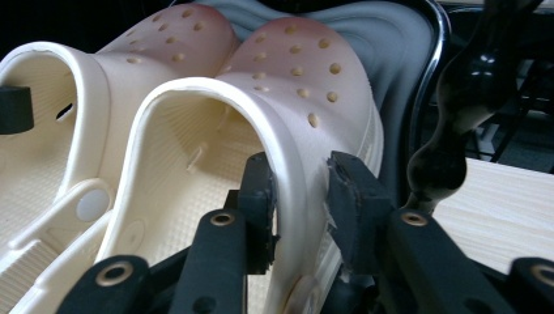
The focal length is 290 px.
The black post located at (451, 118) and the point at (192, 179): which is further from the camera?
the point at (192, 179)
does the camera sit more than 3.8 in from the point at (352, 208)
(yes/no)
no
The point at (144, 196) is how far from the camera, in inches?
5.6 in
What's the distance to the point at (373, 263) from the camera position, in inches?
3.0 in
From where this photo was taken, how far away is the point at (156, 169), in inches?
5.8 in
